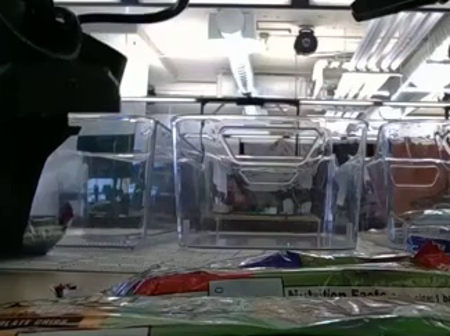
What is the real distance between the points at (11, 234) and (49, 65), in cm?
10.7
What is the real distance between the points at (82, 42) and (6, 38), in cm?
4.5
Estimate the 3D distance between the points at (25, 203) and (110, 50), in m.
0.11
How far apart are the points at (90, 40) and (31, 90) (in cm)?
10.5
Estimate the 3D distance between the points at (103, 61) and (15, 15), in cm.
7.0
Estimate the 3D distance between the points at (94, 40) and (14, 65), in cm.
10.8
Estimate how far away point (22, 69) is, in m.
0.18
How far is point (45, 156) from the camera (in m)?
0.24
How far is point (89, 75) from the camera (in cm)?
19.9
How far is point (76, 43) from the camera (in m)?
0.27
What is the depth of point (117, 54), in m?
0.29
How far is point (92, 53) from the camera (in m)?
0.27
